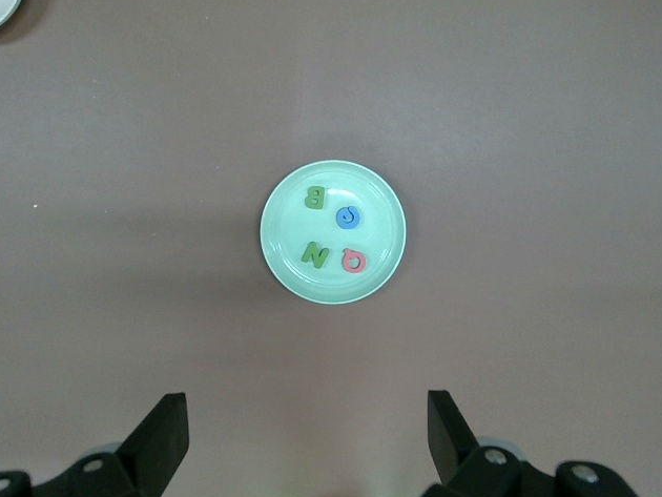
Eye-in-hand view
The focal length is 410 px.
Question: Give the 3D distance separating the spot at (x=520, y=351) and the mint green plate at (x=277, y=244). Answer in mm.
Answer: Roughly 399 mm.

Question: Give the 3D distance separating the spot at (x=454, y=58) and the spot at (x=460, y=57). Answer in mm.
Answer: Roughly 8 mm.

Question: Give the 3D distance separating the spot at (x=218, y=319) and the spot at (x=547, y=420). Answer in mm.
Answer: Roughly 538 mm.

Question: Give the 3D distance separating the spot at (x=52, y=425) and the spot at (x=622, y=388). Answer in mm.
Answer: Roughly 896 mm.

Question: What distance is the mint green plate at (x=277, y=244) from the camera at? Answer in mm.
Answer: Roughly 572 mm.

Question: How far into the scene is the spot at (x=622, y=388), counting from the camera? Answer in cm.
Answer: Roughly 62.2 cm.

